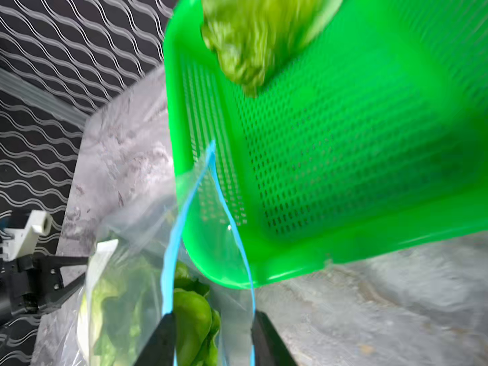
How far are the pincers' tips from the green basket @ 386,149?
about 213 millimetres
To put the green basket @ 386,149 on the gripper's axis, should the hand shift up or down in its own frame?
up
